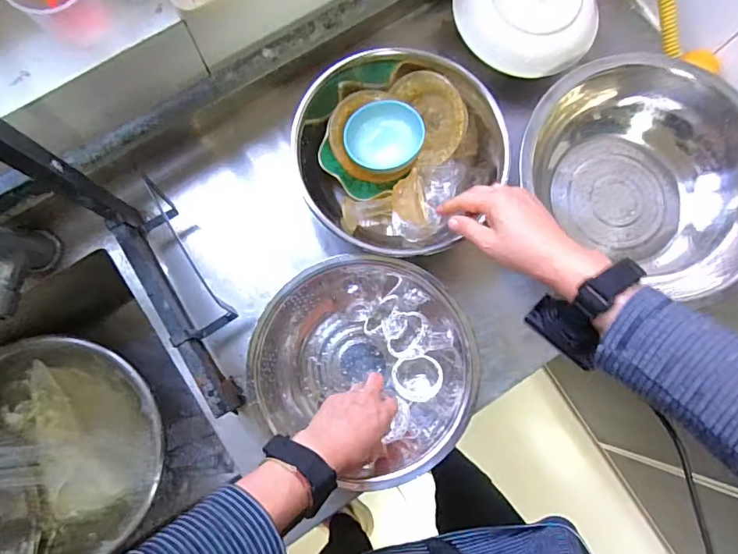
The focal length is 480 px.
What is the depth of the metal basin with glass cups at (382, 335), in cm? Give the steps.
Edge pixels: (361, 254), (361, 491)
True span ≈ 26.8 cm
Span in the image = 491 - 254 = 237 px
Depth = focal length · true span / span in the image = 480 · 26.8 / 237 = 54.3 cm
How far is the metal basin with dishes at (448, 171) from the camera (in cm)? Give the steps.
Edge pixels: (292, 149), (509, 149)
True span ≈ 25.9 cm
Span in the image = 509 - 292 = 217 px
Depth = focal length · true span / span in the image = 480 · 25.9 / 217 = 57.3 cm
